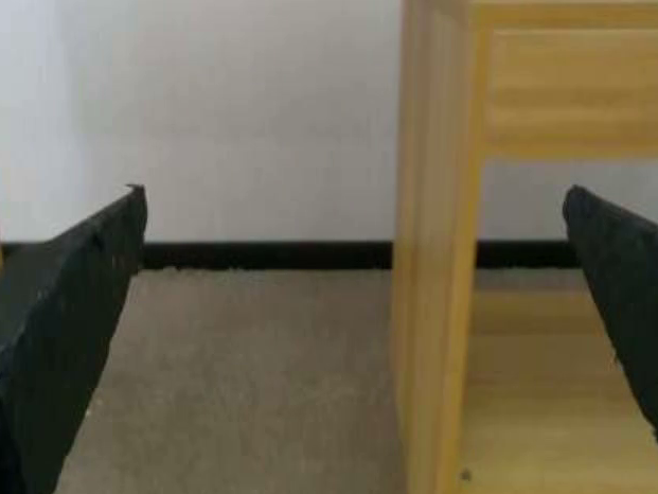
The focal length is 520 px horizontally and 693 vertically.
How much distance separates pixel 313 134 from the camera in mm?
1041

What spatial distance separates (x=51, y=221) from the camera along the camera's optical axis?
44.14 inches

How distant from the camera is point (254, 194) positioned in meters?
1.090

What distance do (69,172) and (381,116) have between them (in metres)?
0.673

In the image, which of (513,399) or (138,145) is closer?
(513,399)

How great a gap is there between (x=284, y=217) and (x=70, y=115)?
47.4cm

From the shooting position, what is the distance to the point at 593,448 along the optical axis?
660 millimetres

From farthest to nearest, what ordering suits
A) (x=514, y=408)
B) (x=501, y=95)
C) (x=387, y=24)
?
(x=387, y=24) → (x=514, y=408) → (x=501, y=95)

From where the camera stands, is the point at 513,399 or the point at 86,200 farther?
the point at 86,200

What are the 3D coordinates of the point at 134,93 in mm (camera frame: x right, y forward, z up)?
(-399, 1025, 235)

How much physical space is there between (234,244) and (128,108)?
1.006 ft

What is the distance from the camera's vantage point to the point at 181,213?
111.1cm

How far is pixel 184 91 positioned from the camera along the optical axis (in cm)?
102.2

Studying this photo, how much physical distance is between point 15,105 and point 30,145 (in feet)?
0.223

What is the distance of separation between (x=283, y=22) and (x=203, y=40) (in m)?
0.159

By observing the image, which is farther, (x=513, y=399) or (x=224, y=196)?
(x=224, y=196)

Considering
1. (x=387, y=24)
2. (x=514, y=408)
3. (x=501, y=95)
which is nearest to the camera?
(x=501, y=95)

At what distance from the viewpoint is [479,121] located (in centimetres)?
37.0

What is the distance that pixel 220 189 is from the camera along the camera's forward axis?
1.088 m

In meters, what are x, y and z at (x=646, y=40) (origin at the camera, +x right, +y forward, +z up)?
(0.218, 0.351, 0.107)

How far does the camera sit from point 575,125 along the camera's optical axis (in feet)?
1.205

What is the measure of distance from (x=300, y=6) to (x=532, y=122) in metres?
0.681

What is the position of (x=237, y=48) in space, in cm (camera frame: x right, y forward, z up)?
(-18.0, 98.8, 29.3)
